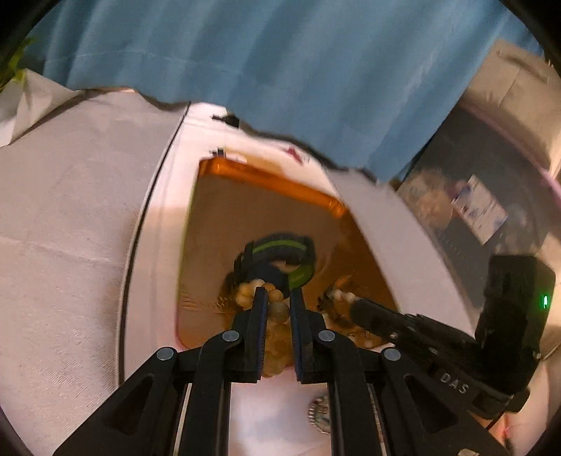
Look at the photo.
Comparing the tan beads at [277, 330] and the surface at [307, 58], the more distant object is the surface at [307, 58].
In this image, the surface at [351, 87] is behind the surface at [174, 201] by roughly 13.7 centimeters.
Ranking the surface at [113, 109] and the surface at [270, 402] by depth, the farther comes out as the surface at [113, 109].
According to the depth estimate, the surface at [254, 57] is 31.6 centimeters from the camera.
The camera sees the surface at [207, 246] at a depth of 19.6 centimeters.
